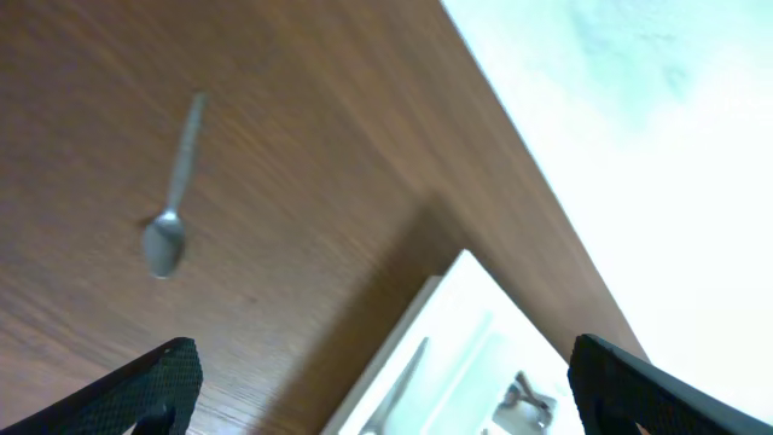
How far back from the lens is the spoon? (in inches) Digits only. Answer: 10.8
What's the lateral misalignment of the spoon relative to the jaws? (in inches) Answer: left: 6.1
